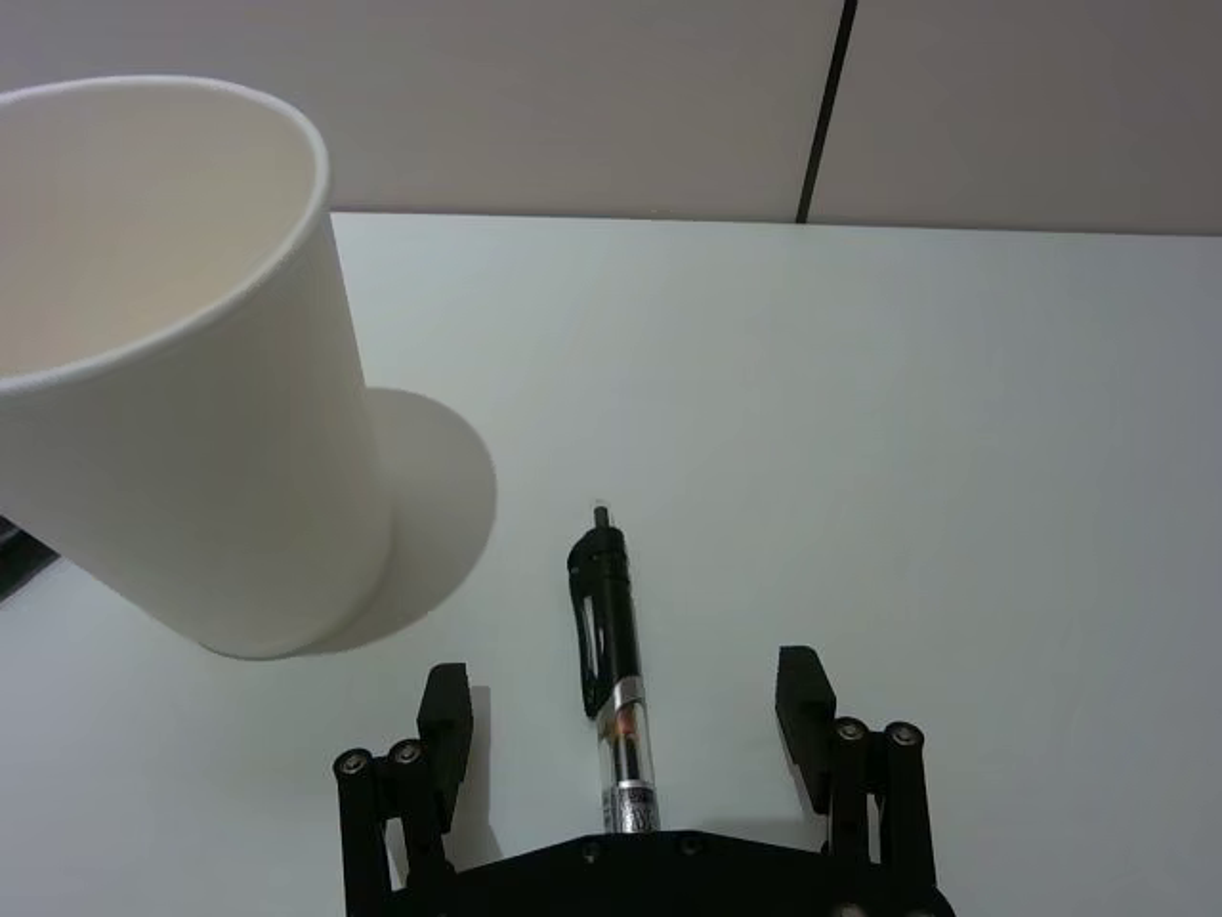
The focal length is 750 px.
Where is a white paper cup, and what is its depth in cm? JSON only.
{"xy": [184, 365], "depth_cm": 10.7}
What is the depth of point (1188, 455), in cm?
23.6
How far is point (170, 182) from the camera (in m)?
0.156
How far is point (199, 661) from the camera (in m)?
0.201
